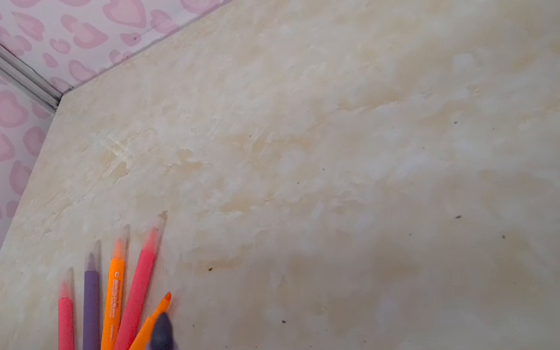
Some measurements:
[request] Okay, how far behind the spot at pixel (283, 293) does the spot at pixel (182, 98) sit, in inches? Round it. Number only.
[reply] 7
[request] Okay, how far behind the spot at pixel (509, 188) does the spot at pixel (123, 228) sit, in inches? Round it. Number only.
[reply] 6
[request] Okay, how far behind the spot at pixel (350, 67) does the spot at pixel (16, 168) sit, in inches? Round it. Number only.
[reply] 12
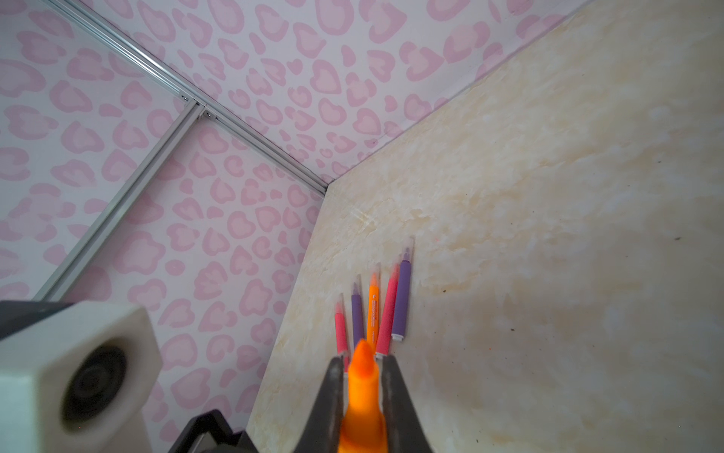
[request] Okay, how far behind the spot at pixel (411, 324) does the spot at pixel (347, 45) sit, in inches? Round it. Number only.
[reply] 7
[request] Okay, how far behind the spot at pixel (108, 185) does the spot at pixel (290, 265) sit, in inches? Round it. Number only.
[reply] 8
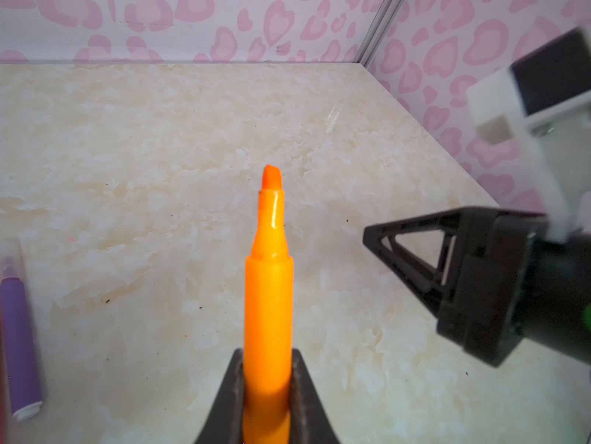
[request] Okay, how far behind the spot at pixel (475, 196) does the spot at pixel (420, 22) sit, in inches? Round it. Number only.
[reply] 3
